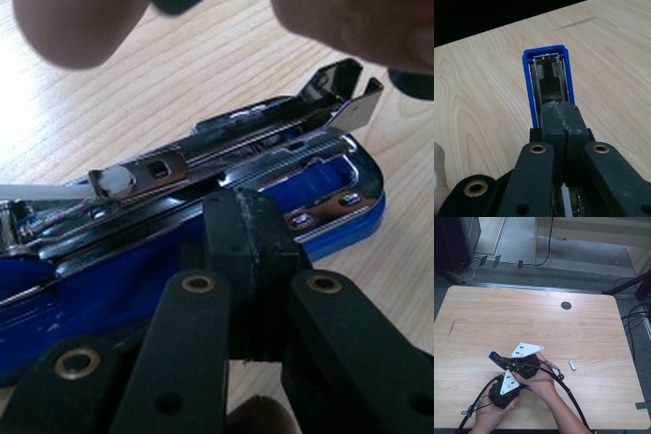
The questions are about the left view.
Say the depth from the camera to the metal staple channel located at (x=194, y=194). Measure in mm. 97 millimeters
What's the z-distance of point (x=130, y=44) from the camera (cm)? 18.6 centimeters
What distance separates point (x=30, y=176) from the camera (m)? 0.138 meters
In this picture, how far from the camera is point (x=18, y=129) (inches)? 6.0 inches
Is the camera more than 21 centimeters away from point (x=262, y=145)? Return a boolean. False
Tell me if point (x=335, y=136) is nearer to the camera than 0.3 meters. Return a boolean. True
